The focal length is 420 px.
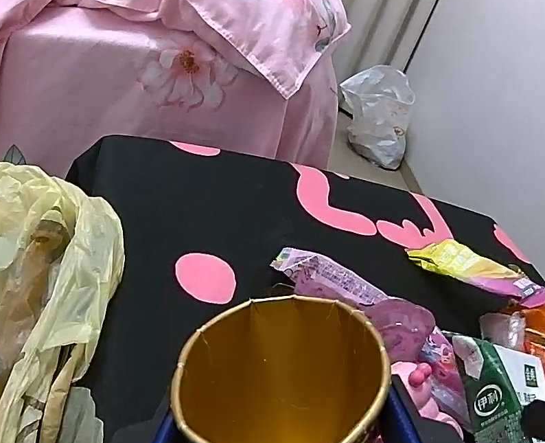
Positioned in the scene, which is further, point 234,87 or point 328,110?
point 328,110

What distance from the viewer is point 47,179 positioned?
0.260m

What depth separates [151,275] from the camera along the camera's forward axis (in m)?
0.243

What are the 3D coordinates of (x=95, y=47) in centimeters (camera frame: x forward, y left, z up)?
(42.0, 19.8, 20.3)

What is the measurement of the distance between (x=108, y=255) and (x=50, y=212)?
5.4 centimetres

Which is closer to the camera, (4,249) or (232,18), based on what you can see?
(4,249)

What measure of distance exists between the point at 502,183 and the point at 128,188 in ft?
4.006

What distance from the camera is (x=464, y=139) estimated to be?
146.7 cm

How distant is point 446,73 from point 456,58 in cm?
8.8

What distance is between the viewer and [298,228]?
341mm

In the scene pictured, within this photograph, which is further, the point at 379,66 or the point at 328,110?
the point at 379,66

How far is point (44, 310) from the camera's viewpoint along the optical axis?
0.626 ft

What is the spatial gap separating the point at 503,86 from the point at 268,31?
1218 millimetres

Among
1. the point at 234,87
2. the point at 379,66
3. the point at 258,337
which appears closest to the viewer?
the point at 258,337

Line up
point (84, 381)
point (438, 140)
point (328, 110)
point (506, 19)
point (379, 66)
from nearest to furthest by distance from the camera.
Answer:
point (84, 381)
point (328, 110)
point (506, 19)
point (438, 140)
point (379, 66)

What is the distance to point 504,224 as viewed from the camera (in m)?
1.143

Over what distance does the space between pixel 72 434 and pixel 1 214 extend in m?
0.168

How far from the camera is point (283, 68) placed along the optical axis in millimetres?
397

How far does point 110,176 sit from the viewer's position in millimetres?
311

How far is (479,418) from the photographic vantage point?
0.188 meters

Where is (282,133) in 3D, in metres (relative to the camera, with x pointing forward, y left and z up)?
(0.492, -0.011, 0.104)

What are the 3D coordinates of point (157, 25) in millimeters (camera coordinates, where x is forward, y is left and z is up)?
(449, 134, 236)

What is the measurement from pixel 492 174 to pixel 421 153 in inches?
22.15
